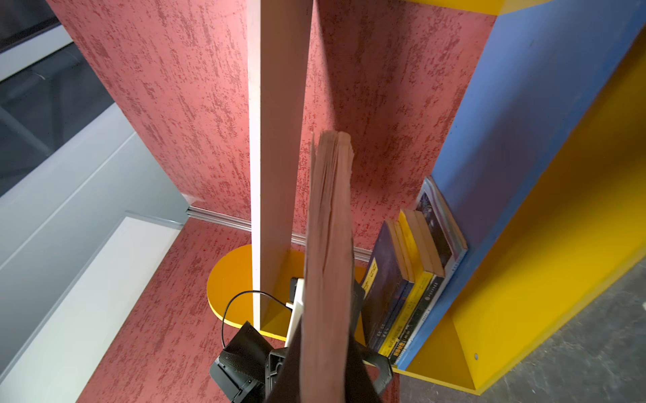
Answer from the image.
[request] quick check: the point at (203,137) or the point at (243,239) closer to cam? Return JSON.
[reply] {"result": "point at (203,137)"}
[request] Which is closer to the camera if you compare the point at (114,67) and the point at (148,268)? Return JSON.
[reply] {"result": "point at (114,67)"}
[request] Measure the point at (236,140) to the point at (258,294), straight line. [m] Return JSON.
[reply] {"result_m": 0.409}
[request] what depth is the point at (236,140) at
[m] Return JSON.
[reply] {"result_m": 0.620}
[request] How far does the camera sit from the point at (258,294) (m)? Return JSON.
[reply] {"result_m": 0.360}
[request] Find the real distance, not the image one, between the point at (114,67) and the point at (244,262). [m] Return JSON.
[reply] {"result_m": 0.513}
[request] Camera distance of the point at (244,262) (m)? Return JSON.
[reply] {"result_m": 0.516}
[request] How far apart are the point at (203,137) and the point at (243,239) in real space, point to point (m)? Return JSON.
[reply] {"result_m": 0.473}
